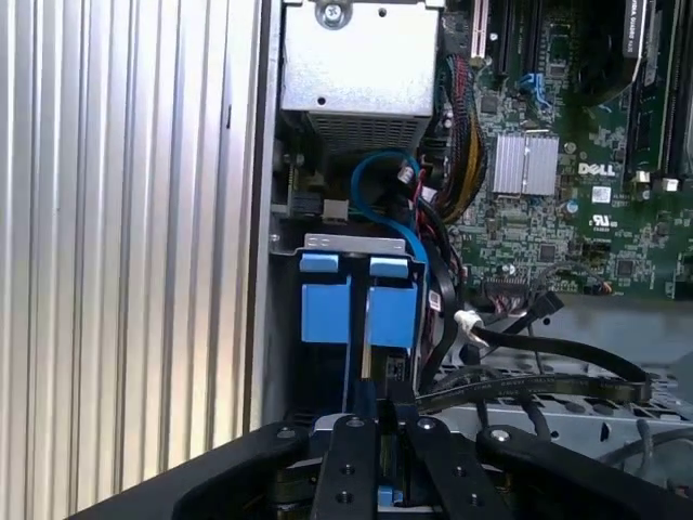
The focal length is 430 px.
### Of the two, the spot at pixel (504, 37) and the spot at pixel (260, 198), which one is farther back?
the spot at pixel (504, 37)

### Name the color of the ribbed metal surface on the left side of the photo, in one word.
Silver

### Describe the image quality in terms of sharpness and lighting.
The image is a bit grainy but reasonably clear, with bright metal surfaces and darker shadows inside the case.

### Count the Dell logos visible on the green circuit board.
One Dell logo

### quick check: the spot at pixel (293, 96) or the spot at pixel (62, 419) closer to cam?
the spot at pixel (293, 96)

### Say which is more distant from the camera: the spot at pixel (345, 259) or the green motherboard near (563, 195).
the green motherboard near (563, 195)

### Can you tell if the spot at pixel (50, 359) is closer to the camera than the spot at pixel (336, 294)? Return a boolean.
false

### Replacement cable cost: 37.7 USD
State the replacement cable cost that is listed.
The replacement cable cost is 37.7 USD.

